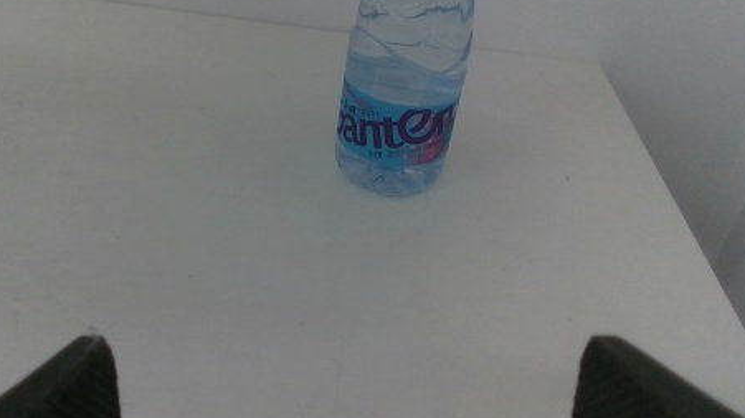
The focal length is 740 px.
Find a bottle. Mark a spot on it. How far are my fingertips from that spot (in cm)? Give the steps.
Where the fingertips would meet: at (342, 398), depth ~ 11.9 cm
Bottle: at (412, 35), depth ~ 38.3 cm
Ahead = object depth - fingertip depth = 38.3 - 11.9 = 26.4 cm
Right of the fingertips ~ 5.2 cm
Down from the fingertips ~ -11.5 cm
Total distance = sqrt(ahead**2 + right**2 + down**2) = sqrt(26.4**2 + 5.2**2 + (-11.5)**2) = 29.3 cm
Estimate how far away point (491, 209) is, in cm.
43.0
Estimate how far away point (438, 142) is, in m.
0.418
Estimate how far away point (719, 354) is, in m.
0.349
